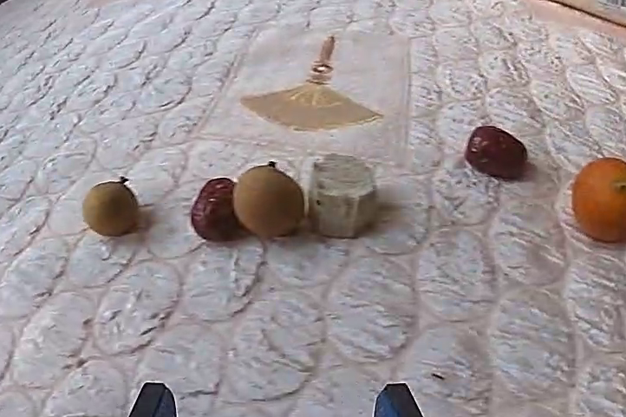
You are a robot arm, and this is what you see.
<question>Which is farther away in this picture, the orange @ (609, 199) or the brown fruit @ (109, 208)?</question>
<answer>the brown fruit</answer>
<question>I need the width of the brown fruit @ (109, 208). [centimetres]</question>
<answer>2.4 centimetres</answer>
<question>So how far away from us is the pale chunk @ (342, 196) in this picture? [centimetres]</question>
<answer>19.5 centimetres</answer>
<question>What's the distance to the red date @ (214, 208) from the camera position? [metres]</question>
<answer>0.206 metres</answer>
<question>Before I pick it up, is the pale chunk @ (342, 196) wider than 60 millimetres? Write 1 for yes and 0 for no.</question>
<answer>0</answer>
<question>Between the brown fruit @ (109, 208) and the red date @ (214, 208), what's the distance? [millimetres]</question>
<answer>44 millimetres</answer>
